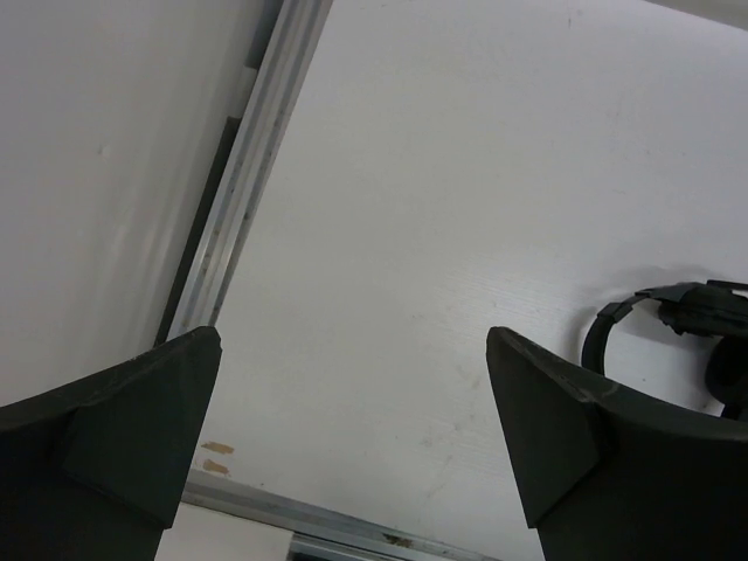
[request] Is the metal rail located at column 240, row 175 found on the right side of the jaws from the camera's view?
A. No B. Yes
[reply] A. No
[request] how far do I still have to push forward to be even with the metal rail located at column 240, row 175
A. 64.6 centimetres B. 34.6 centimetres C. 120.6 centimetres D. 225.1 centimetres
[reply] B. 34.6 centimetres
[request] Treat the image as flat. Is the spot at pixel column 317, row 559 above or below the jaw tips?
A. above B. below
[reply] B. below
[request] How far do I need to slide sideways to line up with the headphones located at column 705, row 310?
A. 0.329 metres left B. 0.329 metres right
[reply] B. 0.329 metres right
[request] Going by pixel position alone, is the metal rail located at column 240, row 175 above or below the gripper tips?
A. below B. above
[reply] B. above
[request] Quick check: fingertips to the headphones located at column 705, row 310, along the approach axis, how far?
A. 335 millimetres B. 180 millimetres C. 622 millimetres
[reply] B. 180 millimetres
